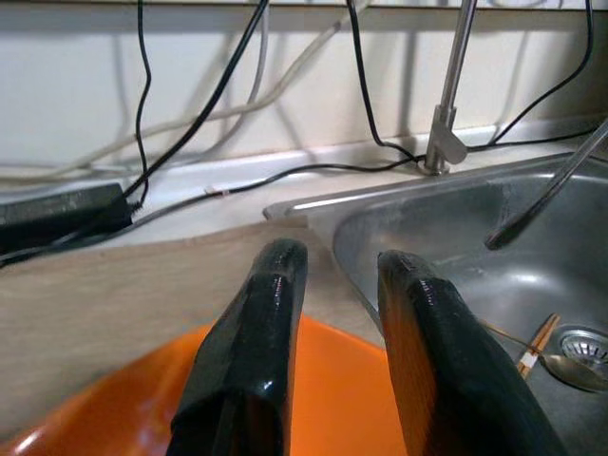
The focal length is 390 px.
depth to the point at [485, 51] (mm):
556
distance from camera to the point at [334, 234] (mm):
404
the point at [37, 190] vs the point at [581, 393] nearer:
point at [37, 190]
closer: the point at [362, 76] or the point at [584, 300]:
point at [362, 76]
